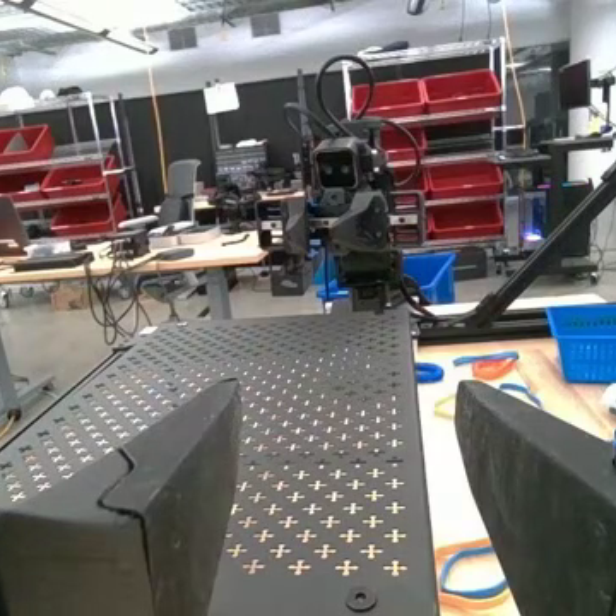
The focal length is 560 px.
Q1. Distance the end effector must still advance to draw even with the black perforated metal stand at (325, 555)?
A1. Around 2.0 in.

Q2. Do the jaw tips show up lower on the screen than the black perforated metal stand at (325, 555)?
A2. No.

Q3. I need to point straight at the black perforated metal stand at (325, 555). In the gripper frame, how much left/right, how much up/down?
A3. Left 0.1 in, then down 3.3 in.

